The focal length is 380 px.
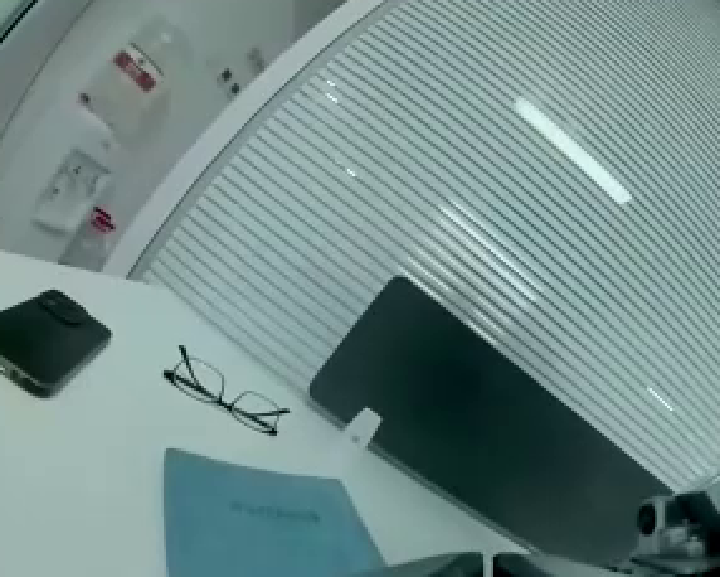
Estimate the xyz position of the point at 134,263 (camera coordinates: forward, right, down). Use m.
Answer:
(0.666, -0.391, -0.052)

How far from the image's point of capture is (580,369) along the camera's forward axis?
0.591 metres

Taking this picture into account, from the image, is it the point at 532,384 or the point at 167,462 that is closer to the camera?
the point at 167,462

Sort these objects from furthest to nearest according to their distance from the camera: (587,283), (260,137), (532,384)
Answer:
(260,137) → (587,283) → (532,384)

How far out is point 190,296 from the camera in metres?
0.676

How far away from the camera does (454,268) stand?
0.641 metres

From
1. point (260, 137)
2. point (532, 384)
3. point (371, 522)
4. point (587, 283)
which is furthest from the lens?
point (260, 137)

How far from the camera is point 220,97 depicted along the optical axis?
2.126m

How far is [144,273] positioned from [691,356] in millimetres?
1056

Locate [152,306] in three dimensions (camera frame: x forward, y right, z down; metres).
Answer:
(0.539, -0.291, 0.017)

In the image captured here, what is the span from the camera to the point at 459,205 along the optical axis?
657 mm

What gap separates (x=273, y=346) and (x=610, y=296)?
2.003 ft

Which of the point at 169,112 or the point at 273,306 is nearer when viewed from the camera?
the point at 273,306

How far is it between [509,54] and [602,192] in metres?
0.342

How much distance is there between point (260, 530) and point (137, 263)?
22.85 inches

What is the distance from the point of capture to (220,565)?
183 millimetres

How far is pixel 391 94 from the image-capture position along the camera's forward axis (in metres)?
0.698

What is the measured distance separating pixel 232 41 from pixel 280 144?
1662mm

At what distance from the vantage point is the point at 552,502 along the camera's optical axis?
0.508 meters

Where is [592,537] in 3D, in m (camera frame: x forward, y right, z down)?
(0.487, 0.388, 0.438)

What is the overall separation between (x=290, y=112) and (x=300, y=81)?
62mm

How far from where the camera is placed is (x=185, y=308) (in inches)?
25.07
